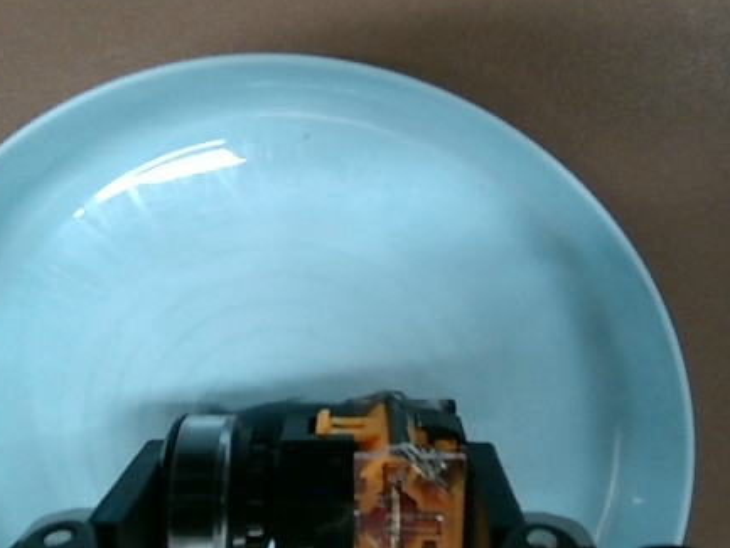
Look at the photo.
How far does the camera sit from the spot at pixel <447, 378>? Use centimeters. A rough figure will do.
About 15 cm
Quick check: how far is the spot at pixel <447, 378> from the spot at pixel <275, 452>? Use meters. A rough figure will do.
About 0.04 m
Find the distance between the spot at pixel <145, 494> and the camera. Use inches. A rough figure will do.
About 5 in
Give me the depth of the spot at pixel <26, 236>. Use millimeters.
About 144 mm
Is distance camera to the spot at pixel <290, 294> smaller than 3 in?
No
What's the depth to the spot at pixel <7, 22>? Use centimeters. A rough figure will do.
About 14 cm
